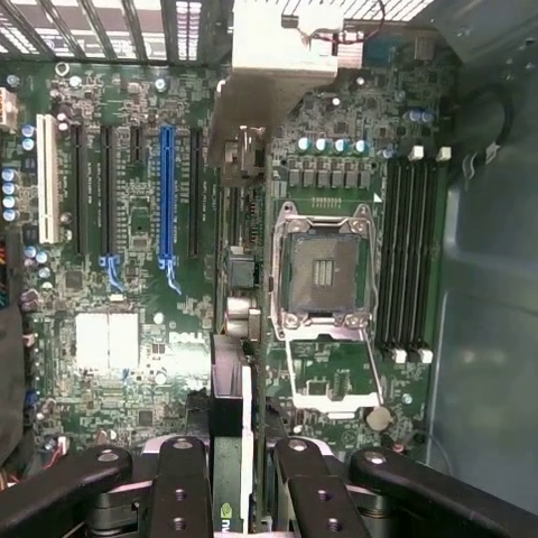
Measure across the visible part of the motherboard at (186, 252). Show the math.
Real span ≈ 30.3 cm
Endpoints: (26, 257), (439, 245)
Span in pixels = √((439 - 26)² + (257 - 245)²) = 413 px
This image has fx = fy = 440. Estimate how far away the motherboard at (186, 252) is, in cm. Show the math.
Depth = focal length × real span / span in pixels = 440 × 30.3 / 413 = 32.3 cm
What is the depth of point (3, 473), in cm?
28.1
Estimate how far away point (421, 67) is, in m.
0.312
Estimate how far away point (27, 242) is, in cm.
31.0
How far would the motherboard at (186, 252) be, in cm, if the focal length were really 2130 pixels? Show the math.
Depth = focal length × real span / span in pixels = 2130 × 30.3 / 413 = 156.3 cm
